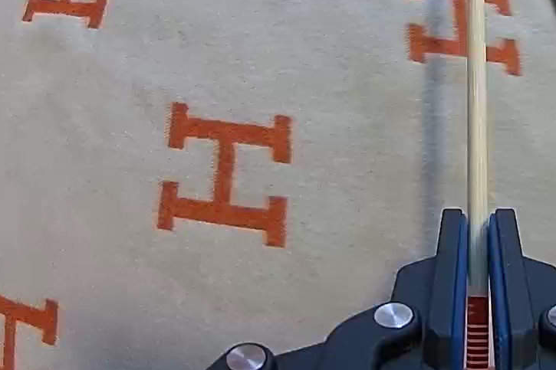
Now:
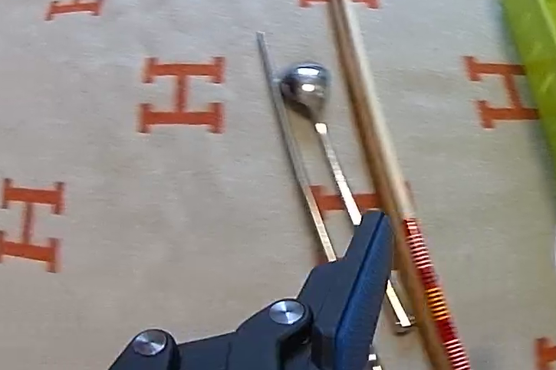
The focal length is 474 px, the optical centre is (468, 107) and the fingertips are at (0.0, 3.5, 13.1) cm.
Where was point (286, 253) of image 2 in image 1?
out of view
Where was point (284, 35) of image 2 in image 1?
out of view
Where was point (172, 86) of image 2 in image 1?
[448, 9]
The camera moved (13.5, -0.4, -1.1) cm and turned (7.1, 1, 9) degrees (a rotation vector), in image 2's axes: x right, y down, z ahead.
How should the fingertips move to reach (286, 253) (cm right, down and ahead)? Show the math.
Match in image 1: out of view, so can't triangulate
Depth ~ 18.4 cm
Right of the camera ~ -7.7 cm
Down from the camera ~ 6.2 cm
From the fingertips = (right, down, depth) - fingertips = (-7.7, 6.2, 18.4) - (0.0, 3.5, 13.1) = (-7.7, 2.7, 5.3) cm
Between the fingers? no
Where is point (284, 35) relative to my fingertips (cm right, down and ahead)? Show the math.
Match in image 1: out of view, so can't triangulate
Depth ~ 24.0 cm
Right of the camera ~ -9.9 cm
Down from the camera ~ -3.9 cm
From the fingertips = (right, down, depth) - fingertips = (-9.9, -3.9, 24.0) - (0.0, 3.5, 13.1) = (-9.9, -7.4, 10.9) cm
Between the fingers? no
